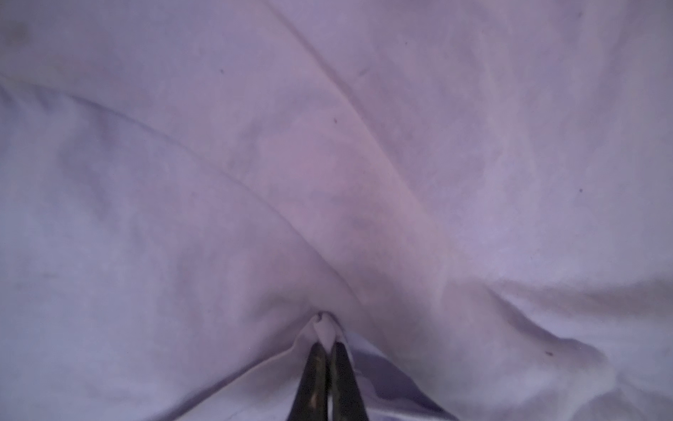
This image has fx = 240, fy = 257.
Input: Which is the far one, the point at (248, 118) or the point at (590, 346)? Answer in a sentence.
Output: The point at (590, 346), it's more distant.
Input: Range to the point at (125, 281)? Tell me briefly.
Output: 0.088m or so.
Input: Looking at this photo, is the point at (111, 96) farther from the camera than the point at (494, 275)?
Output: no
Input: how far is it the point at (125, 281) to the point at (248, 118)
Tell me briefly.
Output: 0.074m or so.
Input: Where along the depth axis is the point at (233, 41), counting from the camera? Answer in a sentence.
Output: I'd estimate 0.090m.
